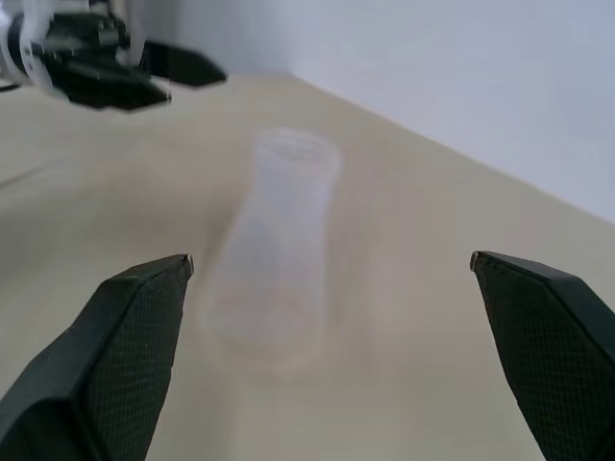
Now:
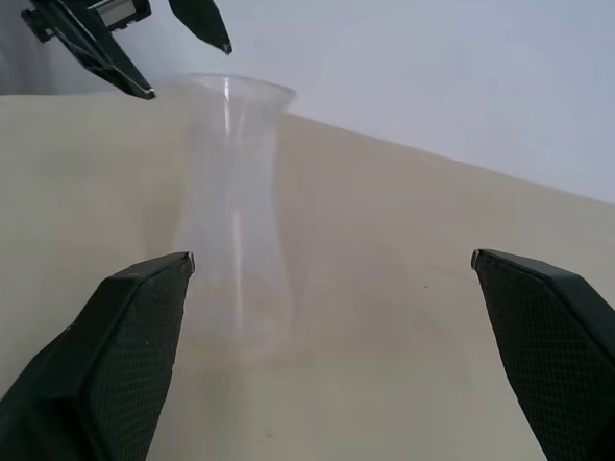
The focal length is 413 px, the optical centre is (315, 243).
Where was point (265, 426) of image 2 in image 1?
[280, 432]
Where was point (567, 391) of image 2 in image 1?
on the gripper
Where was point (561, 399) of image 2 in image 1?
on the gripper
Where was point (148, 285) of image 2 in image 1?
on the gripper
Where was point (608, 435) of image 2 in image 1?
on the gripper
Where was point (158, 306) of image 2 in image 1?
on the gripper
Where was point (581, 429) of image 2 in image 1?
on the gripper
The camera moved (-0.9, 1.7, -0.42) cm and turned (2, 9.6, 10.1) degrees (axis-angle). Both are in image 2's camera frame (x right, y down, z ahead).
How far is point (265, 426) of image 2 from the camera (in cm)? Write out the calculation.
Match in image 1: (280, 432)
Lens distortion: small
Without the rotation = (280, 432) rotated by (-2, -9.6, -10.1) degrees = (245, 464)
Disparity in y = 464 - 426 = 38 px
Pixels from centre = 464 - 243 = 221 px
Depth = (focal length · move down - pixels from centre · move ahead) / disparity = (413 · 1.7 - 221 · (-0.42)) / 38 = (702.1 - (-92.82)) / 38 = 794.92 / 38 = 20.9 cm
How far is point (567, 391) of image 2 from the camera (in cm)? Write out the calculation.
Match in image 1: it moves with the camera, so can't triangulate
Depth ≈ 6.6 cm
